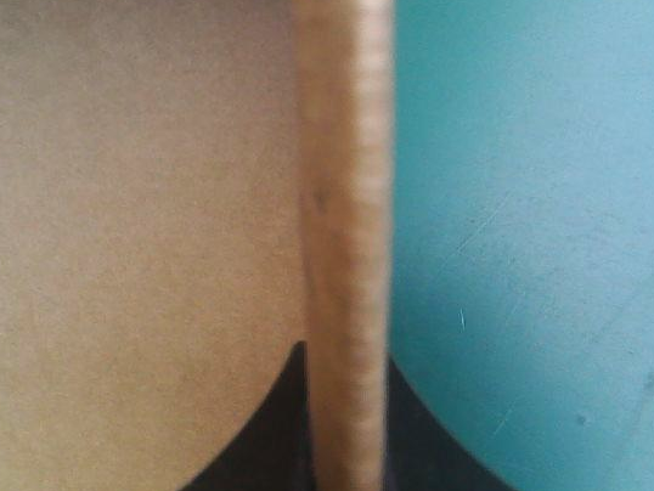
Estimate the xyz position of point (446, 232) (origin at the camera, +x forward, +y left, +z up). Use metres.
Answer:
(0.349, -0.070, 0.007)

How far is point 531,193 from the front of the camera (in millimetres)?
339

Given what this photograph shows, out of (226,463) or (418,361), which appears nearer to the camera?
(226,463)

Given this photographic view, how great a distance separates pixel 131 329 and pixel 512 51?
28.5 cm

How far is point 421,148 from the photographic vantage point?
0.366 m

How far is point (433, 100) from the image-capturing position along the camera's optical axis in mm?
370

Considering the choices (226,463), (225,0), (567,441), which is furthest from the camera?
(567,441)

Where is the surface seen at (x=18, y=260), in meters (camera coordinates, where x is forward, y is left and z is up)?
(0.178, 0.090, -0.004)

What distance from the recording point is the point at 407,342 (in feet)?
1.124

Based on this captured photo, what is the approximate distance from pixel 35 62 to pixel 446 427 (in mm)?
262

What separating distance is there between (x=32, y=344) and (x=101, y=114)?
0.074 meters

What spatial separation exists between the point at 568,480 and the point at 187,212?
0.241 metres

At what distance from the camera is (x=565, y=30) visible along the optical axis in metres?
0.353

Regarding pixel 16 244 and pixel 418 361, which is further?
pixel 418 361

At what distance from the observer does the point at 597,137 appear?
0.335 metres

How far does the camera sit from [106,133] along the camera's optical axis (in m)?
0.168

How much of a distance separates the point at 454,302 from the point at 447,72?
14.3 cm

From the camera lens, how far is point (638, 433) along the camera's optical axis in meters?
0.298

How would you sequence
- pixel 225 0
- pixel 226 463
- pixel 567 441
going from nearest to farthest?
pixel 226 463 < pixel 225 0 < pixel 567 441

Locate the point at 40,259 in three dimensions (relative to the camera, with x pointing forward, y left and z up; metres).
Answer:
(0.178, 0.084, -0.004)

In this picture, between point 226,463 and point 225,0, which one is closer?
point 226,463

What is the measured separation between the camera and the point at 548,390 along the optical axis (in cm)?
31.5

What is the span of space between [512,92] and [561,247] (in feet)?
0.318
